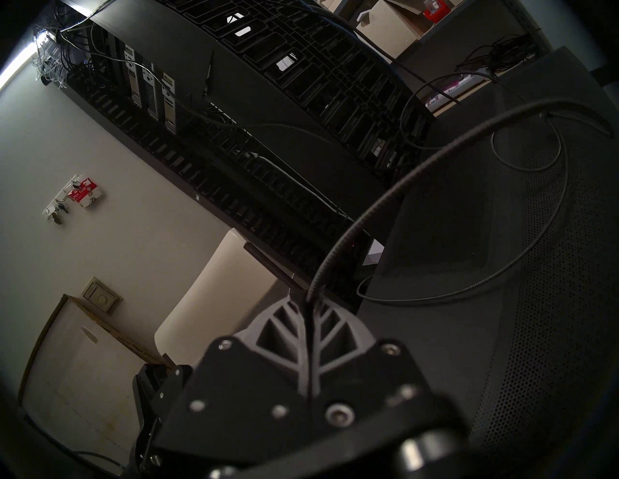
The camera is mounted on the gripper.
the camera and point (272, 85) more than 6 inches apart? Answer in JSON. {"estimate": true}
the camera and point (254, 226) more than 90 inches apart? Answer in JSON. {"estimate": false}
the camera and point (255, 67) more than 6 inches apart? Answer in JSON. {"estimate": true}
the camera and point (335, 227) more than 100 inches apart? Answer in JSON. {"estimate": false}
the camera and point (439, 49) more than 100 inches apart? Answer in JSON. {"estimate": false}
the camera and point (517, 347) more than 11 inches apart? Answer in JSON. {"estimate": false}
